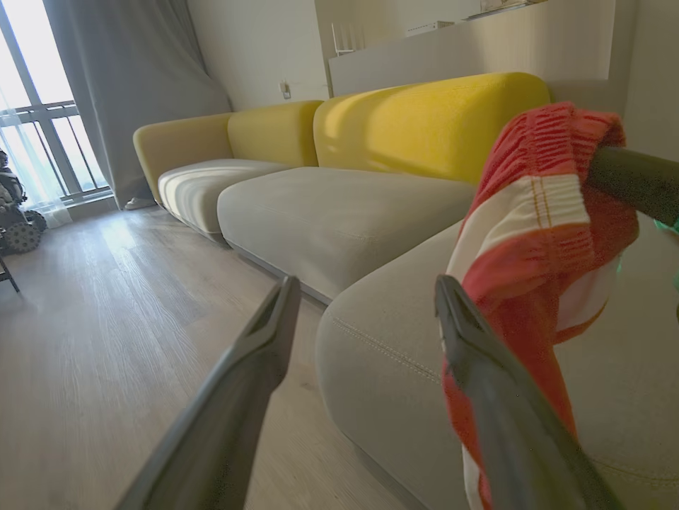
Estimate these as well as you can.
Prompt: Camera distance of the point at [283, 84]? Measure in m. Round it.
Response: 2.46 m.

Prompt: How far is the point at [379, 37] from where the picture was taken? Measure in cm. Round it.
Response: 202 cm.

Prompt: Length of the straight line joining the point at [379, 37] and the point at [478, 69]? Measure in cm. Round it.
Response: 100 cm.

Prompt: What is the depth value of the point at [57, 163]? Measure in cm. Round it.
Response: 311 cm.

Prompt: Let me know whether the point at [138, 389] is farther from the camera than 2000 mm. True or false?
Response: False.

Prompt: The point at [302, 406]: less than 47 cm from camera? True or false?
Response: False.

